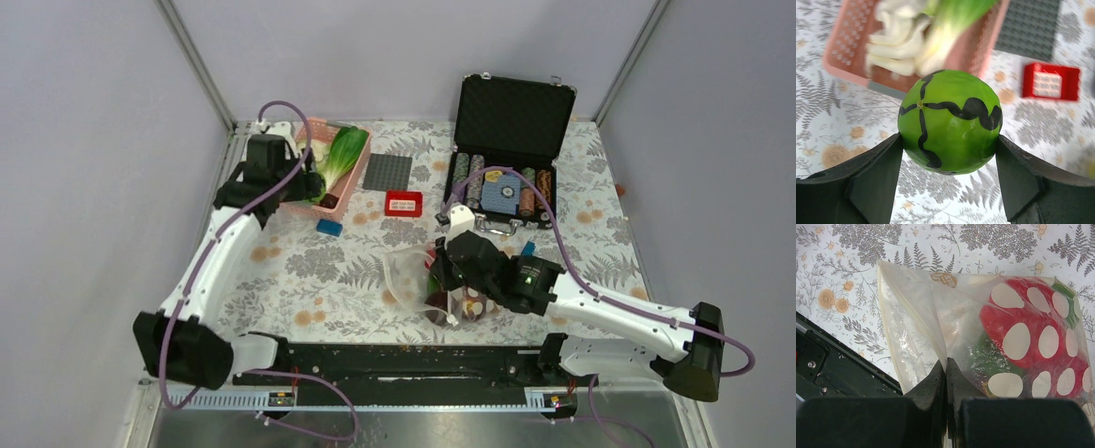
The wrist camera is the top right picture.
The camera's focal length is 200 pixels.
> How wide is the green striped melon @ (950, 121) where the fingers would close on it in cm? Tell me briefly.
I'd estimate 6.8 cm.
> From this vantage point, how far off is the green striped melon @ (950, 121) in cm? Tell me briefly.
The camera is 11.7 cm from the green striped melon @ (950, 121).
